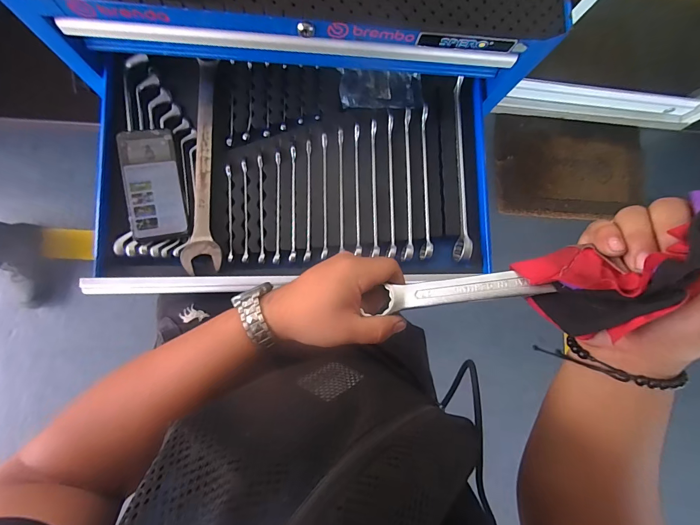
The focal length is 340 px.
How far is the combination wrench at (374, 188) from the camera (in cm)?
54.4
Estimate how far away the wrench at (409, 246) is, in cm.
55.2
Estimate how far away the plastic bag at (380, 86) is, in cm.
56.0
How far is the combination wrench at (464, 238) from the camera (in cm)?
56.8
